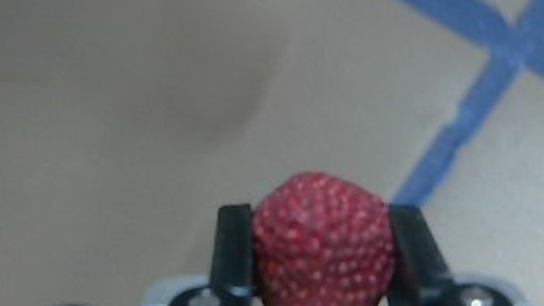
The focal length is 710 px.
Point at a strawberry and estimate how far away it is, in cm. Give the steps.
Pixel: (323, 231)
Endpoints: (255, 253), (394, 253)
Size in pixels = 394 − 255 = 139 px
Actual size ≈ 2.8 cm
Distance from the camera = focal length × actual size / size in pixels = 710 × 2.8 / 139 = 14.3 cm
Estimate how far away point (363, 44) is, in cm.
17.3
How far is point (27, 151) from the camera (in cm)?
16.8
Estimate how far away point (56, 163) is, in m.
0.170
